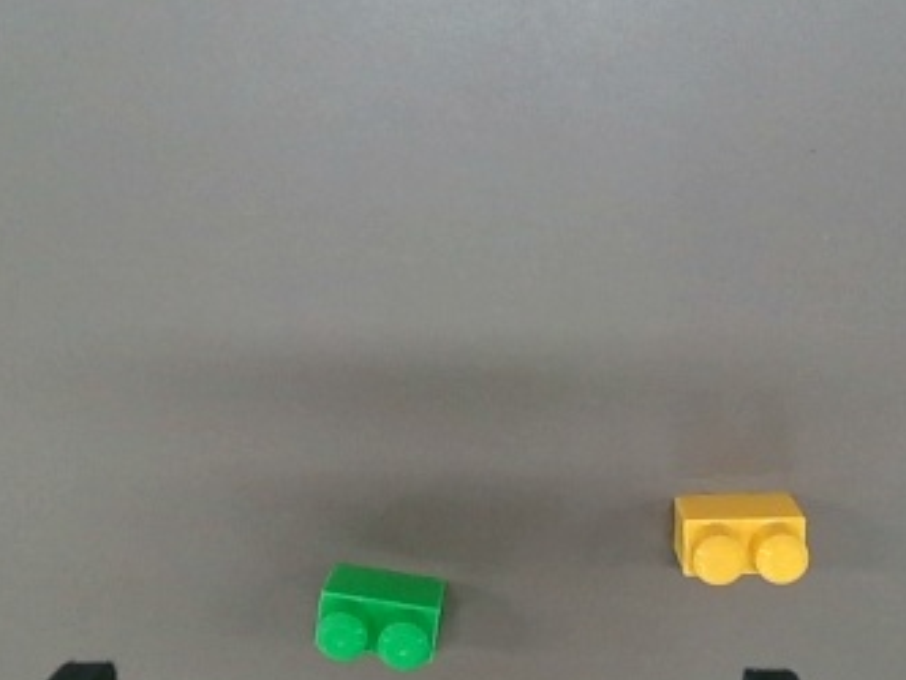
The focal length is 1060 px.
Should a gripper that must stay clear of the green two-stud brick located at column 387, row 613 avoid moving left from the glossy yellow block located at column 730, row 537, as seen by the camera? Yes
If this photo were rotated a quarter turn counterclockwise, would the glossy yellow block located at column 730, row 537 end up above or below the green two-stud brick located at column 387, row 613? Above
